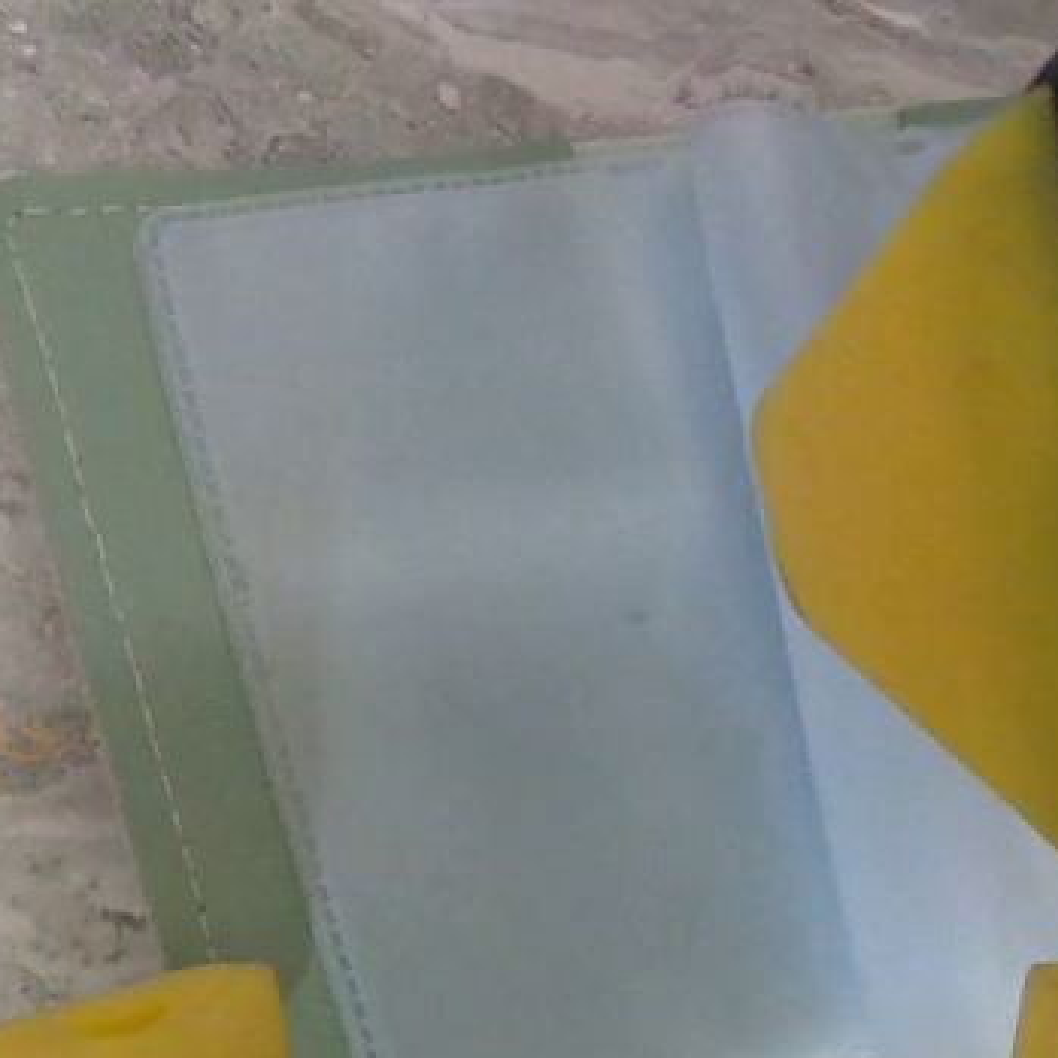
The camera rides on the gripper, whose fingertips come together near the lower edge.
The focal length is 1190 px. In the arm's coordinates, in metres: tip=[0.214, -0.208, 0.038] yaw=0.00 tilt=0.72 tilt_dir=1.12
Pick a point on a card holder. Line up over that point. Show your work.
Card holder: pixel (501, 735)
Where the gripper would land: (568, 993)
Error right in the picture ~ -0.007 m
Error up in the picture ~ 0.024 m
Picture right, in the arm's axes = (cos(yaw), sin(yaw)) = (cos(0.00), sin(0.00)) = (1.000, 0.000)
Picture up, in the arm's axes = (-sin(yaw), cos(yaw)) = (0.000, 1.000)
Move = error right * picture right + error up * picture up = -0.007 * (1.000, 0.000) + 0.024 * (0.000, 1.000) = (-0.007, 0.024) m
Goal = tip + move = (0.214, -0.208) + (-0.007, 0.024) = (0.207, -0.184) m
Distance to move = sqrt((-0.007)**2 + 0.024**2) = 0.025 m
Already lined up (within 0.02 m)? 0.025 >= 0.02, so no
